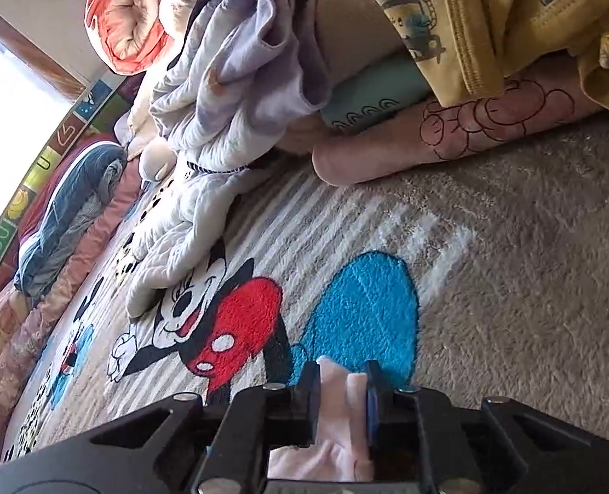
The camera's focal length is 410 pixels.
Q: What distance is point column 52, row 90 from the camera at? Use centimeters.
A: Close to 142.5 cm.
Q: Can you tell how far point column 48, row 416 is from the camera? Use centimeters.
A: It's about 54.4 cm away.
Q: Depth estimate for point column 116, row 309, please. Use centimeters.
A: 51.0 cm from the camera.
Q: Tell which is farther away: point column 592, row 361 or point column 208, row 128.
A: Point column 208, row 128, I'd say.
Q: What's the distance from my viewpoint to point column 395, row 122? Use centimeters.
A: The camera is 19.4 cm from point column 395, row 122.
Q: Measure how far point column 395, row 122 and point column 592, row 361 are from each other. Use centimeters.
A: 14.5 cm or so.
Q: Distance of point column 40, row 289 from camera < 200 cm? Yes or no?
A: yes
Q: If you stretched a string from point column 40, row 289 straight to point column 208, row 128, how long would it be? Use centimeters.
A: I'd say 114.8 cm.
